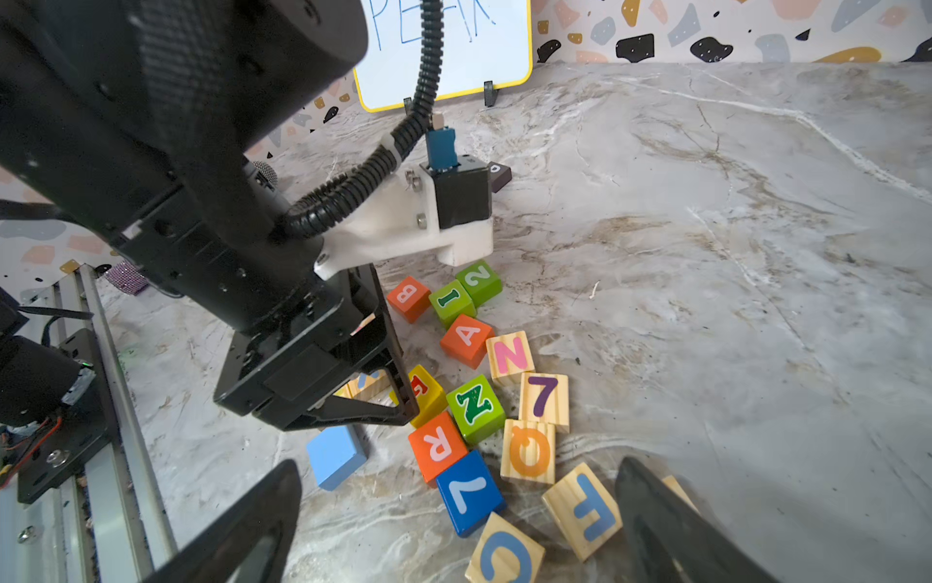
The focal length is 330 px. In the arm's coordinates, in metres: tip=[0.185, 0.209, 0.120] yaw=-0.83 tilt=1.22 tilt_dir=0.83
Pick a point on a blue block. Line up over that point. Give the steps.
Blue block: pixel (467, 487)
Spot straight below the gripper: (507, 534)
Gap right in the picture ≈ -0.020 m
Gap up in the picture ≈ 0.021 m
Picture right, in the arm's axes = (cos(yaw), sin(yaw)) = (cos(-0.83), sin(-0.83)) = (0.675, -0.738)
Picture up, in the arm's axes = (-sin(yaw), cos(yaw)) = (0.738, 0.675)
Move = gap right × picture right + gap up × picture up = -0.020 × (0.675, -0.738) + 0.021 × (0.738, 0.675) = (0.002, 0.029) m
Target = tip + move = (0.185, 0.209) + (0.002, 0.029) = (0.187, 0.238) m
Distance to move = √(0.002² + 0.029²) = 0.029 m
Lined up before the move (within 0.02 m)? 0.029 ≥ 0.02, so no
